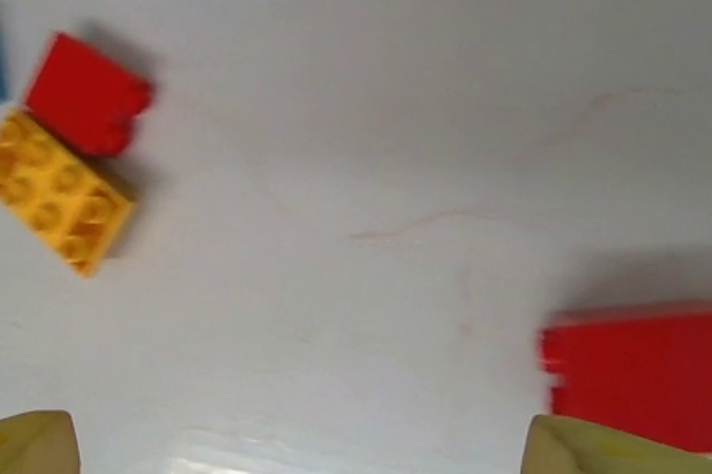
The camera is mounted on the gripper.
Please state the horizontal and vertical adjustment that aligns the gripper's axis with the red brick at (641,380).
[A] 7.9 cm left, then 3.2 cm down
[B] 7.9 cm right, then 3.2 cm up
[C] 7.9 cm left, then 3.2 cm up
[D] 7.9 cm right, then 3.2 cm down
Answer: D
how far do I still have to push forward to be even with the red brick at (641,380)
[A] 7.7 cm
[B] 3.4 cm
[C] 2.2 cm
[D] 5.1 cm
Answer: D
